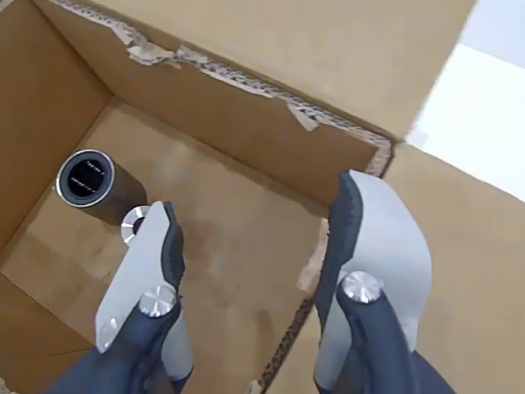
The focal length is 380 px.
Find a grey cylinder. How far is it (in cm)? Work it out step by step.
Position in the image: (87, 171)
Endpoints: (65, 161), (127, 212)
Apparent size = √((127 - 65)² + (212 - 161)²) = 80 px
Physical size ≈ 6.6 cm
Depth = focal length × physical size / apparent size = 380 × 6.6 / 80 = 31.4 cm
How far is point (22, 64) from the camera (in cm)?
30.0
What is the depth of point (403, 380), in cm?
7.0
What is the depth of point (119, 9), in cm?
24.2
